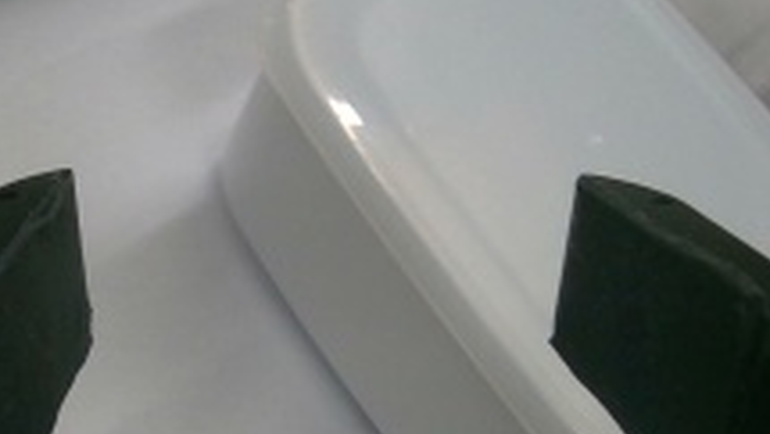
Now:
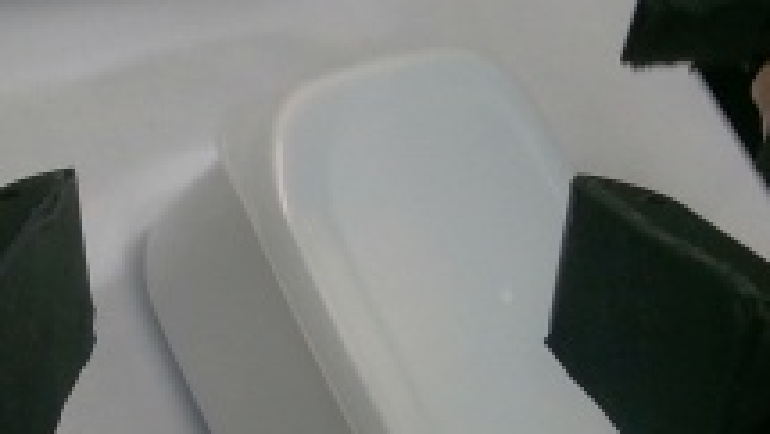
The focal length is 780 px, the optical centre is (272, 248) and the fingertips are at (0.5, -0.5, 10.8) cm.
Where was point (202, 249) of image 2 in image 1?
[268, 166]
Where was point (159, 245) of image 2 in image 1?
[231, 170]
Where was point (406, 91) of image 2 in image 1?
out of view
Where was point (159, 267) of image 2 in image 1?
[235, 188]
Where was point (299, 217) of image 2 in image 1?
[349, 112]
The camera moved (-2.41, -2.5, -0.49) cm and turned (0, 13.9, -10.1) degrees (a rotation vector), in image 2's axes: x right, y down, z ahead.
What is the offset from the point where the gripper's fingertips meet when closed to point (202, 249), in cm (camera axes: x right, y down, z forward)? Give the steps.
Match in image 1: (268, 166)
Lens distortion: small
With the camera's turn undone = (268, 166) rotated by (0, -13.9, 10.1) degrees = (91, 147)
Disparity in x = 91 - 202 = -111 px
Pixels from centre = 91 - 272 = -181 px
Depth = (focal length * move right - pixels from centre * move ahead) / disparity = (780 * (-2.41) - (-181) * (-0.49)) / (-111) = (-1879.8 - 88.69) / (-111) = -1968.49 / (-111) = 17.7 cm
Right of the camera = (x - centre x) * depth / focal length = (202 - 272) * 17.7 / 780 = -1.6 cm
Down from the camera = (y - centre y) * depth / focal length = (249 - 248) * 17.7 / 780 = 0.0 cm
From the fingertips = (right, down, depth) - fingertips = (-1.6, 0.0, 17.7) - (0.5, -0.5, 10.8) = (-2.1, 0.5, 6.9) cm
Is that point where the fingertips would close? no
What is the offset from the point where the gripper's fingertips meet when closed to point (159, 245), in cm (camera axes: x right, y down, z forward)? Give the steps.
Match in image 1: (231, 170)
Lens distortion: small
With the camera's turn undone = (231, 170) rotated by (0, -13.9, 10.1) degrees = (51, 143)
Disparity in x = 51 - 159 = -108 px
Pixels from centre = 51 - 272 = -221 px
Depth = (focal length * move right - pixels from centre * move ahead) / disparity = (780 * (-2.41) - (-221) * (-0.49)) / (-108) = (-1879.8 - 108.29) / (-108) = -1988.09 / (-108) = 18.4 cm
Right of the camera = (x - centre x) * depth / focal length = (159 - 272) * 18.4 / 780 = -2.7 cm
Down from the camera = (y - centre y) * depth / focal length = (245 - 248) * 18.4 / 780 = -0.1 cm
From the fingertips = (right, down, depth) - fingertips = (-2.7, -0.1, 18.4) - (0.5, -0.5, 10.8) = (-3.2, 0.4, 7.6) cm
Is that point where the fingertips would close? no
